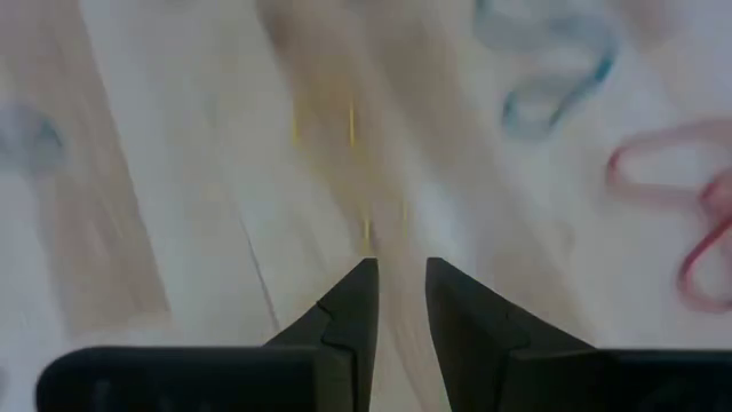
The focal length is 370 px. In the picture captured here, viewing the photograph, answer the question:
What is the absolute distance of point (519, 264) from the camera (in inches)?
6.57

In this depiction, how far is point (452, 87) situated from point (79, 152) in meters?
0.184

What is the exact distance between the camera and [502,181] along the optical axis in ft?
0.573

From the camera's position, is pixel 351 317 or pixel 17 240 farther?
pixel 17 240

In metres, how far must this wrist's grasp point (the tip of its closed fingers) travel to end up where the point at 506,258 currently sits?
0.078

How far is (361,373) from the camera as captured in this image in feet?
0.229

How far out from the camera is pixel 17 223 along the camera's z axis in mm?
170

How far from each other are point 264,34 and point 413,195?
0.112m

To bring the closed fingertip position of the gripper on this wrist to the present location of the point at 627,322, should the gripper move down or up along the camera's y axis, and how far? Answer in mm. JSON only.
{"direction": "down", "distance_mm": 31}

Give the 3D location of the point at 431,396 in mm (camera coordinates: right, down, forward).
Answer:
(27, 79, 156)

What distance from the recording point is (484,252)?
16.8 cm

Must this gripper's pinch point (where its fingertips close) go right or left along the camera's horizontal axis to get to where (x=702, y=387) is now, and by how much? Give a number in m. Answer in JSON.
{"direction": "right", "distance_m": 0.023}

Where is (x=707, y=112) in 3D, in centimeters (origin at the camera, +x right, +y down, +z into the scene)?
(16.7, -4.7, 18.1)

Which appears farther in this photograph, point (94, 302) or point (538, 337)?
point (94, 302)

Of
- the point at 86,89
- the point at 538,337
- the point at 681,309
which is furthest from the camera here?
the point at 86,89

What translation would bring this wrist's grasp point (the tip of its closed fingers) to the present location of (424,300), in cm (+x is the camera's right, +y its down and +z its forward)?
(1.5, 2.2, 5.4)

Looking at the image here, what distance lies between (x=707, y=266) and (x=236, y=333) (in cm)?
21.3

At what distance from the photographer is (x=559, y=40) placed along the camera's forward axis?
0.189 metres

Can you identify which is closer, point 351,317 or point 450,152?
point 351,317

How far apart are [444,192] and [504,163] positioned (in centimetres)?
3.3

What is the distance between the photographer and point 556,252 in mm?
168

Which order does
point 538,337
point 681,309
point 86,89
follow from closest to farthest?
point 538,337, point 681,309, point 86,89

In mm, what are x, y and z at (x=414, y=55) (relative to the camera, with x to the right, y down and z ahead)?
(24, -77, 187)

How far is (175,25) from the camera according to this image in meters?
0.191

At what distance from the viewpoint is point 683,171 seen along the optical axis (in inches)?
6.91

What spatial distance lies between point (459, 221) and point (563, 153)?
0.061 meters

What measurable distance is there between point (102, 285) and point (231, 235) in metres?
0.061
